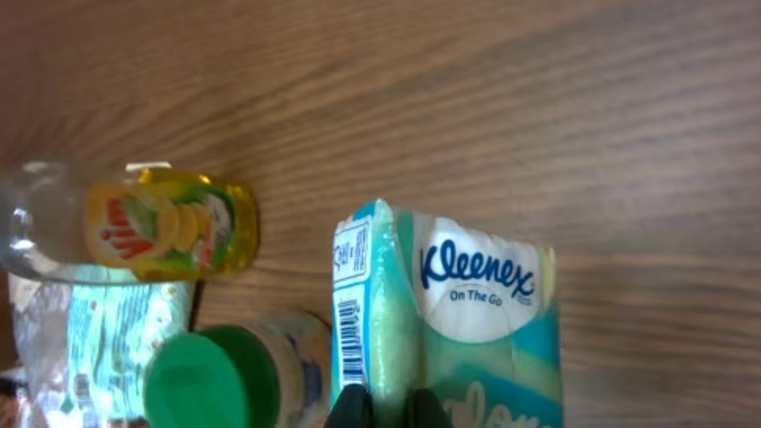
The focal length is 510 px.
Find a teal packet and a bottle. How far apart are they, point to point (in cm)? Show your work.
Teal packet: at (445, 301), depth ~ 10.4 cm
Bottle: at (149, 223), depth ~ 25.1 cm
Gap across the image ~ 13.7 cm
Depth gap = 25.1 - 10.4 = 14.7 cm
Straight-line distance = sqrt(gap across the image**2 + depth gap**2) = sqrt(13.7**2 + 14.7**2) = 20.1 cm
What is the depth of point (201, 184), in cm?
29.5
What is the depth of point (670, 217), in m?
0.227
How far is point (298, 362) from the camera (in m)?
0.256
